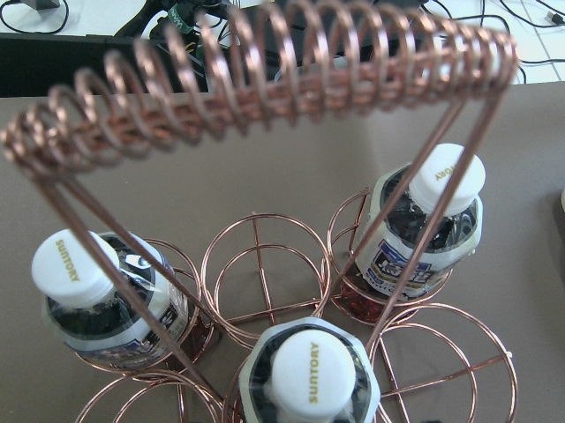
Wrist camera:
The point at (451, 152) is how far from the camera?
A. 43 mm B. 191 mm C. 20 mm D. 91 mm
B
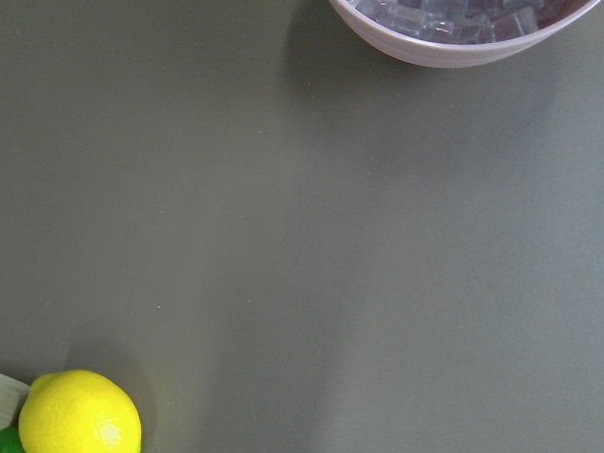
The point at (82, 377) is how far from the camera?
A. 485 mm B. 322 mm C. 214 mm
B
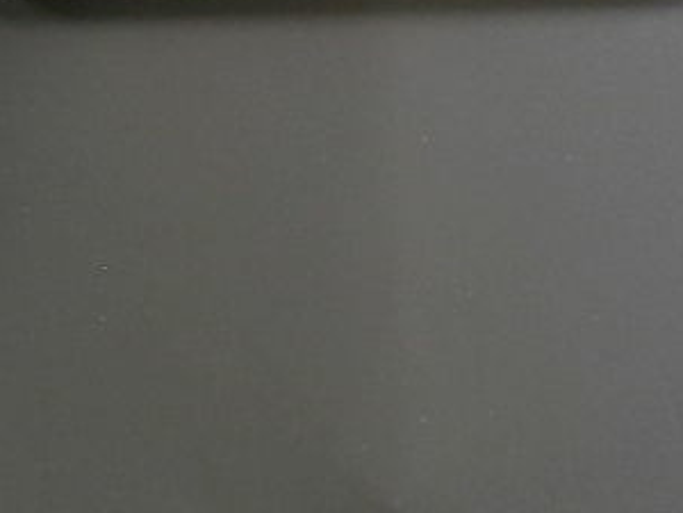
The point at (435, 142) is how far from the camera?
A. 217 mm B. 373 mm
B
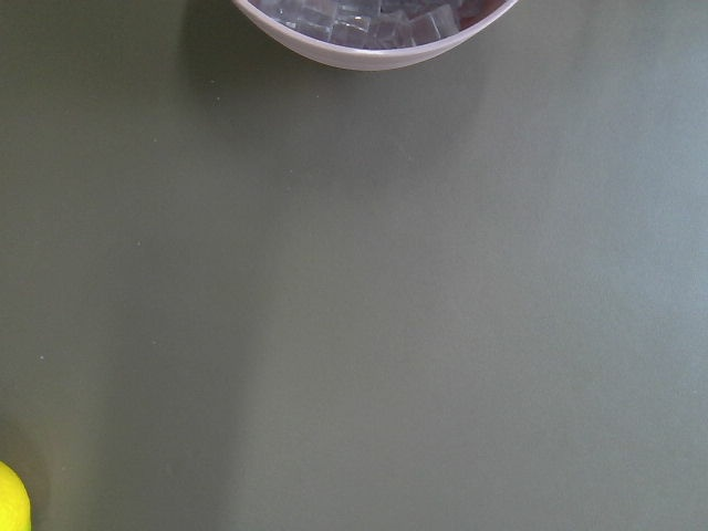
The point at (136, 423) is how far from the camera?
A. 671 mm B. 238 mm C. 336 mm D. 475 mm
C
